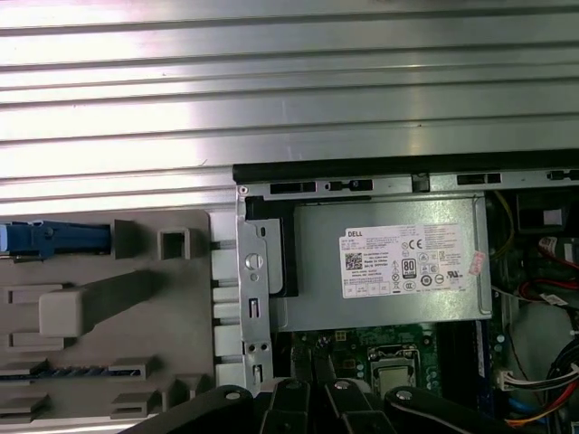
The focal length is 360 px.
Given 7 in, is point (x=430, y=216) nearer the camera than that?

no

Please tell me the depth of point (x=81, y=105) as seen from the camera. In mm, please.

Somewhere near 376 mm.

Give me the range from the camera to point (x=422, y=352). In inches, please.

That's 14.1 in.

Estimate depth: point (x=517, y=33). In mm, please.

389 mm.

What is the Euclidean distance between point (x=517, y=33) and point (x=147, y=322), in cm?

About 50.3 cm, straight-line.

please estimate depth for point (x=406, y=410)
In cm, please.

Roughly 10.7 cm.

